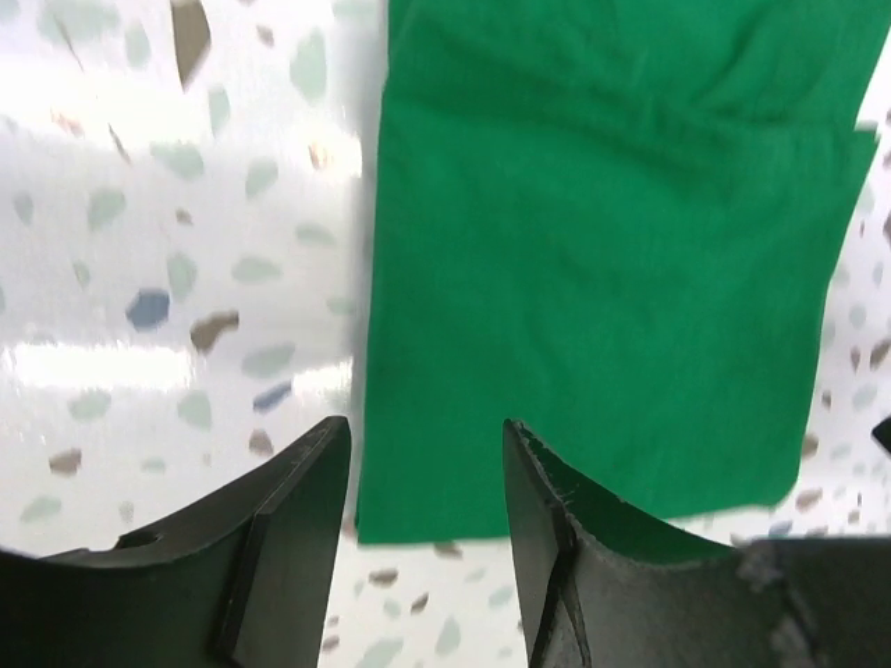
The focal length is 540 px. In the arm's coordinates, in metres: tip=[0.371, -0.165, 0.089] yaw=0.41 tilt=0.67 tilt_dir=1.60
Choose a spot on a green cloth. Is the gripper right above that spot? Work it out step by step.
Green cloth: at (610, 226)
Spot straight below the gripper: (381, 361)
Offset right in the image ≈ 0.094 m
Offset up in the image ≈ 0.053 m
Image right, in the arm's axes = (cos(yaw), sin(yaw)) = (cos(0.41), sin(0.41)) = (0.917, 0.399)
Image up, in the arm's axes = (-sin(yaw), cos(yaw)) = (-0.399, 0.917)
Move = offset right × image right + offset up × image up = 0.094 × (0.917, 0.399) + 0.053 × (-0.399, 0.917) = (0.065, 0.086) m
Target = tip + move = (0.371, -0.165) + (0.065, 0.086) = (0.436, -0.079) m
Distance to move = √(0.065² + 0.086²) = 0.108 m
Lined up (within 0.02 m)? 0.108 ≥ 0.02, so no
